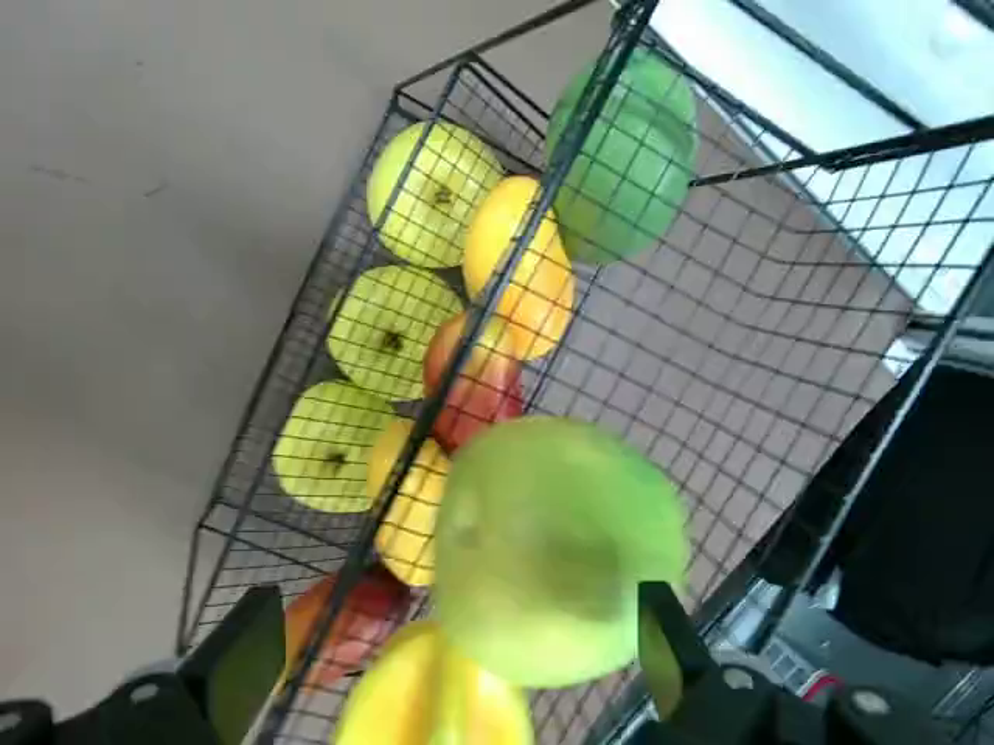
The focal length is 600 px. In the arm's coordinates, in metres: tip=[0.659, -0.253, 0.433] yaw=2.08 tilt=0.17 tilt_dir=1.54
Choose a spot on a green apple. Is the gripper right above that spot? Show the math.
Green apple: pixel (559, 544)
Where the gripper would land: (459, 547)
Gap right in the image ≈ 0.027 m
Gap up in the image ≈ 0.007 m
Image right, in the arm's axes = (cos(yaw), sin(yaw)) = (cos(2.08), sin(2.08)) = (-0.487, 0.873)
Image up, in the arm's axes = (-sin(yaw), cos(yaw)) = (-0.873, -0.487)
Move = gap right * image right + gap up * image up = 0.027 * (-0.487, 0.873) + 0.007 * (-0.873, -0.487) = (-0.019, 0.020) m
Goal = tip + move = (0.659, -0.253) + (-0.019, 0.020) = (0.640, -0.233) m
Distance to move = sqrt((-0.019)^2 + 0.020^2) = 0.028 m
Lined up (within 0.02 m)? 0.028 >= 0.02, so no
